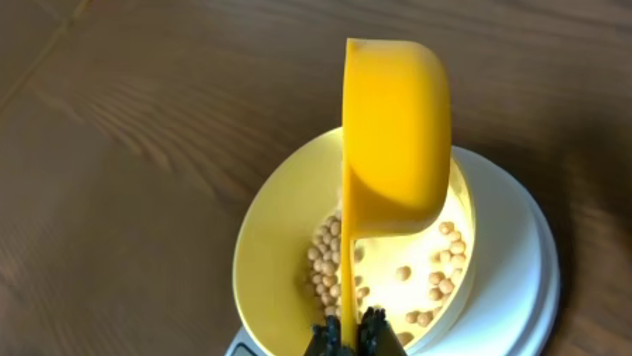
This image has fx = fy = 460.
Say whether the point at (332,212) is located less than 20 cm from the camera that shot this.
No
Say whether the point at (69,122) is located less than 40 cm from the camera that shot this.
No
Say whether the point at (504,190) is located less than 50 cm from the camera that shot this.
Yes
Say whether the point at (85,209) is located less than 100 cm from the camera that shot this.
Yes
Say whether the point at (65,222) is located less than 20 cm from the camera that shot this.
No
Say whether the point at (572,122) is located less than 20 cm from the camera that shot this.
No
